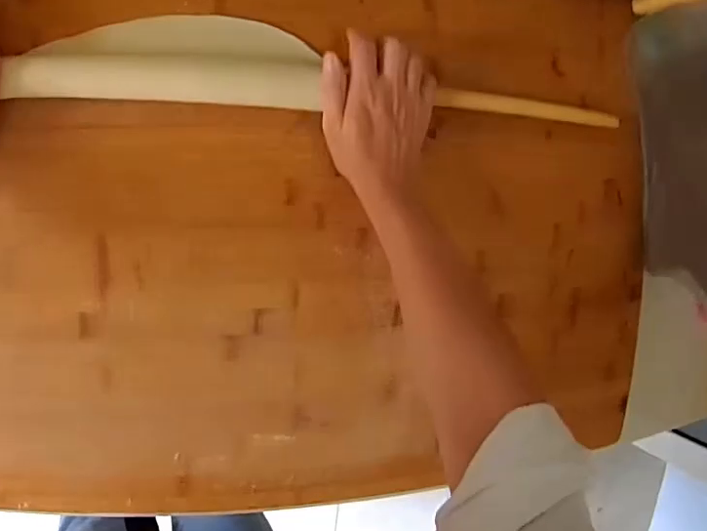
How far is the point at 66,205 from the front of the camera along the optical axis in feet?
1.46

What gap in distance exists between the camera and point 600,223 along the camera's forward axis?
616 millimetres

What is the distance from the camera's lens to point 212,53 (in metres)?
0.46

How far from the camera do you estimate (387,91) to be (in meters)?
0.46

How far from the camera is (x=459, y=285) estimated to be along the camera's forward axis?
415 mm

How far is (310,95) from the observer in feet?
1.61

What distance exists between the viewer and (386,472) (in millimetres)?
545
